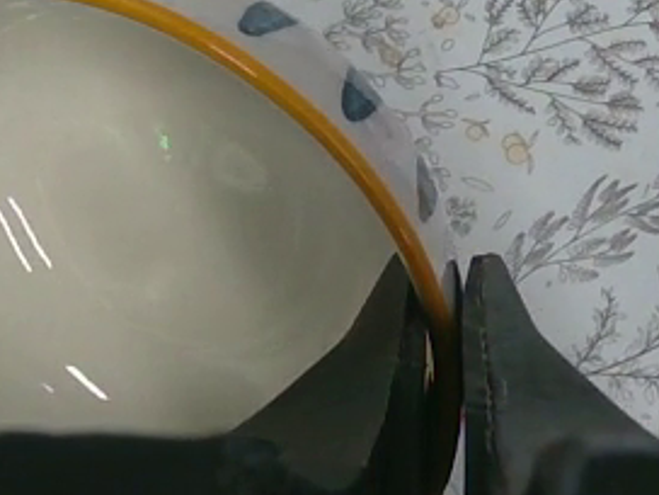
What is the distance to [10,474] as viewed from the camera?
3.7cm

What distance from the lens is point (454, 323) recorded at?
11.8 cm

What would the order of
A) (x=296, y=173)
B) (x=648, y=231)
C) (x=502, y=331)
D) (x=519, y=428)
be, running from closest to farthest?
(x=519, y=428)
(x=502, y=331)
(x=296, y=173)
(x=648, y=231)

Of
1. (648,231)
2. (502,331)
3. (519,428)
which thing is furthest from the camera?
(648,231)

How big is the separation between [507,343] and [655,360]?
0.312 m

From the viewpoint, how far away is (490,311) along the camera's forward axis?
117 millimetres

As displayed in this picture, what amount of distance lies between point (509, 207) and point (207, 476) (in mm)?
379

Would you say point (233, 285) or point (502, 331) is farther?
point (233, 285)

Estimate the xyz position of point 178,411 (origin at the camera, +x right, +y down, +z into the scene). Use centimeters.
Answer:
(-2.6, 2.9, 17.8)

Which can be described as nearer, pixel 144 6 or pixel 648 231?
pixel 144 6

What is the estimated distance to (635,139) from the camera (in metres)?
0.404

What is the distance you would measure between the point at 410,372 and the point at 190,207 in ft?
0.252

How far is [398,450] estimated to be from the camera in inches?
3.23

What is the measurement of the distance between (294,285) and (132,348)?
34mm

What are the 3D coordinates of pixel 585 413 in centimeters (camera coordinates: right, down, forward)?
(2.3, 1.5, 8.6)

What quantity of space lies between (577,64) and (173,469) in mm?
401

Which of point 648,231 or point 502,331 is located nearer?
point 502,331

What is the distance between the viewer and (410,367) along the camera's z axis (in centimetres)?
10.1

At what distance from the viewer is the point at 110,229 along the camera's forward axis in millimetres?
171

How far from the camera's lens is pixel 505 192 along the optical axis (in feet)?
1.331

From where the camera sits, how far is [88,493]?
0.036m

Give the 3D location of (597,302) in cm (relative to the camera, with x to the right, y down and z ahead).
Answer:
(11.4, 2.3, 39.7)
